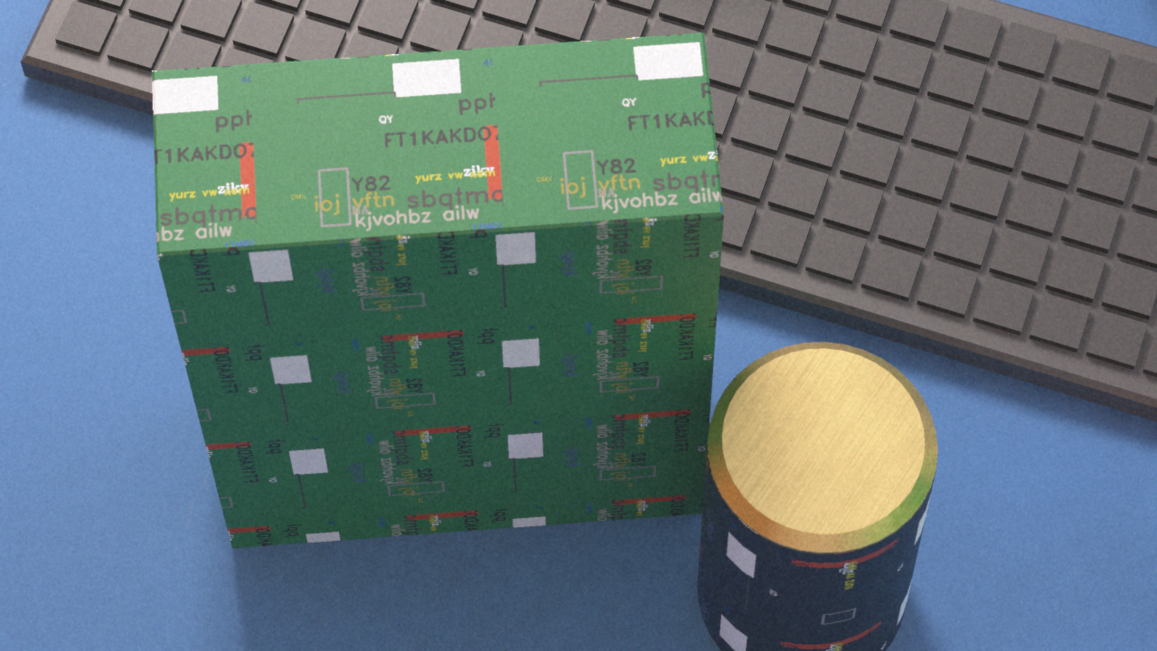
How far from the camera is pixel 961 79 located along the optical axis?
1.15 m

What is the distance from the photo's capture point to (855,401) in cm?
98.8

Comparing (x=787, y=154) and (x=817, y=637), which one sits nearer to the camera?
(x=817, y=637)

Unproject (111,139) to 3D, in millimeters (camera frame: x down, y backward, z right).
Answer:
(-63, -1166, -158)

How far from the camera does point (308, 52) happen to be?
1160 millimetres

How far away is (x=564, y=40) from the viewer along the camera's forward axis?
3.824 feet

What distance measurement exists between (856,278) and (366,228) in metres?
0.26

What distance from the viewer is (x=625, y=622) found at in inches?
42.88

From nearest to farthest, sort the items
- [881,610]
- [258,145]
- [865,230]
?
[258,145] < [881,610] < [865,230]

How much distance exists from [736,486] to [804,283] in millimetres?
162

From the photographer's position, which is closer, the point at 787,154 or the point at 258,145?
the point at 258,145

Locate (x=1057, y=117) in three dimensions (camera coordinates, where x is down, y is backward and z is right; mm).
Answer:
(-70, -1148, 160)

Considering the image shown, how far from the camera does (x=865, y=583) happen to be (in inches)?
39.42

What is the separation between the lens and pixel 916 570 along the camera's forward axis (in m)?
1.10

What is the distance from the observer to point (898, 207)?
44.63 inches

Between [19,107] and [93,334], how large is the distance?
91 mm

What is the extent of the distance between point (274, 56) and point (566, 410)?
20.7 centimetres
